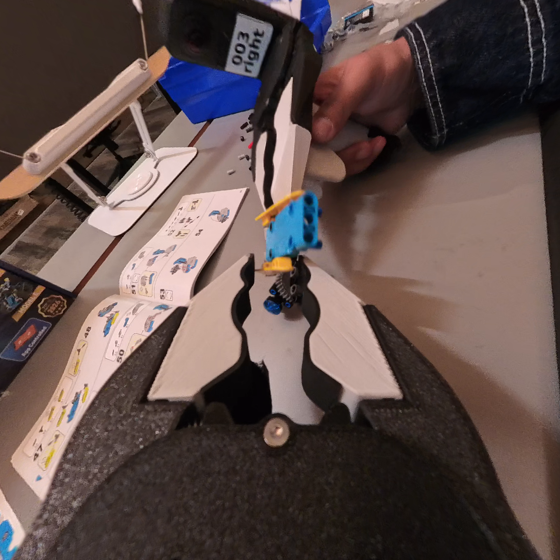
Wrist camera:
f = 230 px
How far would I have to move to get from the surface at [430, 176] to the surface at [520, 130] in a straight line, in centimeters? 8.3 cm
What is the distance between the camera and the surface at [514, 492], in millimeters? 113 mm
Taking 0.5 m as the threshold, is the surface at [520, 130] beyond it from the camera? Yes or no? no
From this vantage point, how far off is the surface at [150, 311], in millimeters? 246 mm
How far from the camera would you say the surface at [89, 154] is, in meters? 1.951 m
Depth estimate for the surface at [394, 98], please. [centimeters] 19.9 cm
